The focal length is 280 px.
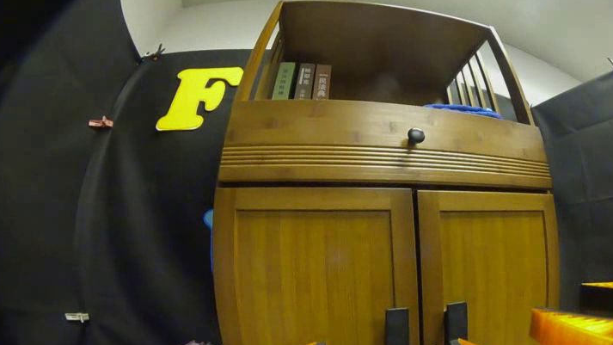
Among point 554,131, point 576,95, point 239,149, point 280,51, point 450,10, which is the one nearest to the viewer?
point 239,149

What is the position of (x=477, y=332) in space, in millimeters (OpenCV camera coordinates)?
(239, 267, 280)

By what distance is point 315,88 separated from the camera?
2.379 ft

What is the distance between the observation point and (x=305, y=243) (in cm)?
35.7

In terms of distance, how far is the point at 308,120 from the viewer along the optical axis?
0.425 meters

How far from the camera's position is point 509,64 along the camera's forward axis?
0.508 metres

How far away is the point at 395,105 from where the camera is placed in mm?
432

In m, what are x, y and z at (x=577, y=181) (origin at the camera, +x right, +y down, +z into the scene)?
(1.215, -0.017, 0.808)

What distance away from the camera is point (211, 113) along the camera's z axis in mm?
941

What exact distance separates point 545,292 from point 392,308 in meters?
0.283

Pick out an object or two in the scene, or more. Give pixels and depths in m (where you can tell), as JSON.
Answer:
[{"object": "blue cloth", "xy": [464, 109]}, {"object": "round dark knob", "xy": [416, 135], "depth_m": 0.381}]

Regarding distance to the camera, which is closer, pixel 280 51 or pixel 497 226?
pixel 497 226

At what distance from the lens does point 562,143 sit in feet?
3.057

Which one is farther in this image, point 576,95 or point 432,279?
point 576,95

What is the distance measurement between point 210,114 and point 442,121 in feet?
2.590

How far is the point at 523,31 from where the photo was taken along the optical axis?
162.7 cm

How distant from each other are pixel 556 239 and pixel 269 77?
0.739m

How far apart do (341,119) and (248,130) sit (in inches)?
5.76
